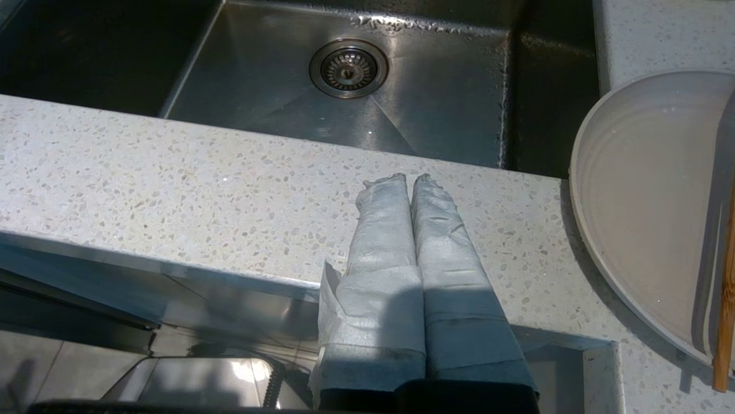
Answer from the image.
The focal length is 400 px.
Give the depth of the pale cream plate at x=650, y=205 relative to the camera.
0.244 m.
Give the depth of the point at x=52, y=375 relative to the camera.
1.027 m.
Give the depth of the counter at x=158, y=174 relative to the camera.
0.266 m.
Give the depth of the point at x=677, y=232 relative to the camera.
0.238 m.
